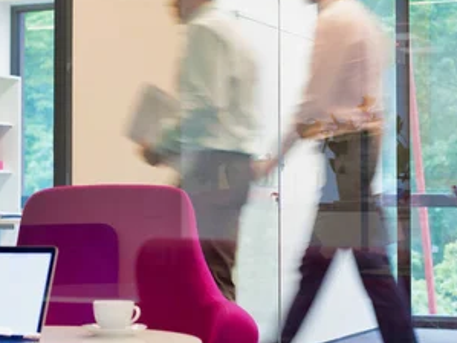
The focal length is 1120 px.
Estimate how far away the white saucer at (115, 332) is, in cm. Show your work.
Edges: (83, 329), (146, 329)
Actual span ≈ 12.6 cm
Apparent span = 146 - 83 = 63 px
Distance = focal length · actual span / apparent span = 1120 · 12.6 / 63 = 224.0 cm
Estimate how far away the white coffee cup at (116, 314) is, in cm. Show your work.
Edges: (93, 313), (140, 313)
Actual span ≈ 9.8 cm
Apparent span = 140 - 93 = 47 px
Distance = focal length · actual span / apparent span = 1120 · 9.8 / 47 = 233.5 cm
